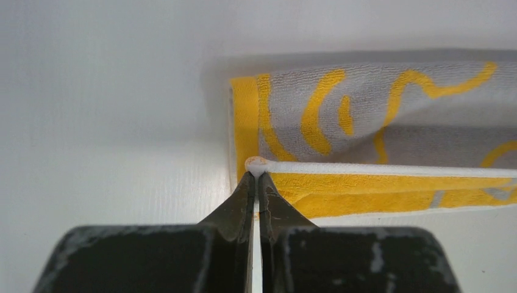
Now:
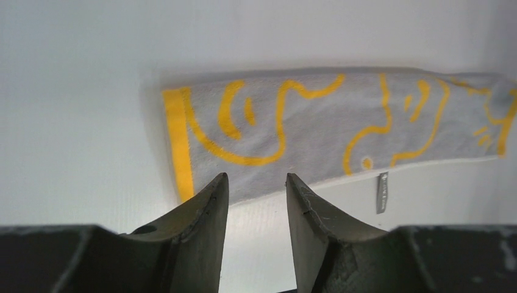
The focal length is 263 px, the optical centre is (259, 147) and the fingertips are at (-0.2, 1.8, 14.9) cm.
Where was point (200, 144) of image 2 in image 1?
[273, 157]
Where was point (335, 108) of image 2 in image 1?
[471, 113]
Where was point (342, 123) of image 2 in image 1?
[473, 134]
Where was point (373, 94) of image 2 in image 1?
out of view
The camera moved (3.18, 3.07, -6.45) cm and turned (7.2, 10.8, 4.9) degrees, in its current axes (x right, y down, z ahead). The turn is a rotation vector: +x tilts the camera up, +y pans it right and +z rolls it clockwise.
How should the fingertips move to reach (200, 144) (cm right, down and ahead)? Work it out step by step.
In image 1: (273, 157)
Lens distortion: small
Without the rotation = (273, 157) rotated by (-7.2, -10.8, -4.9) degrees = (225, 192)
Disparity in y = 192 - 144 = 48 px
Pixels from centre = 192 - 147 = 45 px
Depth = (focal length * move down - pixels from centre * move ahead) / disparity = (263 * 3.07 - 45 * (-6.45)) / 48 = (807.41 - (-290.25)) / 48 = 1097.66 / 48 = 22.9 cm
Right of the camera = (x - centre x) * depth / focal length = (200 - 259) * 22.9 / 263 = -5.1 cm
Down from the camera = (y - centre y) * depth / focal length = (144 - 147) * 22.9 / 263 = -0.3 cm
Offset = (right, down, depth) - fingertips = (-5.1, -0.3, 22.9) - (-0.2, 1.8, 14.9) = (-4.9, -2.1, 8.0) cm
Between the fingers? no
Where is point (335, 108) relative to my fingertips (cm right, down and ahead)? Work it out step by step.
In image 1: (471, 113)
Lens distortion: small
Without the rotation = (471, 113) rotated by (-7.2, -10.8, -4.9) degrees = (396, 135)
Disparity in x = 396 - 335 = 61 px
Pixels from centre = 396 - 259 = 137 px
Depth = (focal length * move right - pixels from centre * move ahead) / disparity = (263 * 3.18 - 137 * (-6.45)) / 61 = (836.34 - (-883.65)) / 61 = 1719.99 / 61 = 28.2 cm
Right of the camera = (x - centre x) * depth / focal length = (335 - 259) * 28.2 / 263 = 8.1 cm
Down from the camera = (y - centre y) * depth / focal length = (108 - 147) * 28.2 / 263 = -4.2 cm
Offset = (right, down, depth) - fingertips = (8.1, -4.2, 28.2) - (-0.2, 1.8, 14.9) = (8.3, -6.0, 13.3) cm
Between the fingers? no
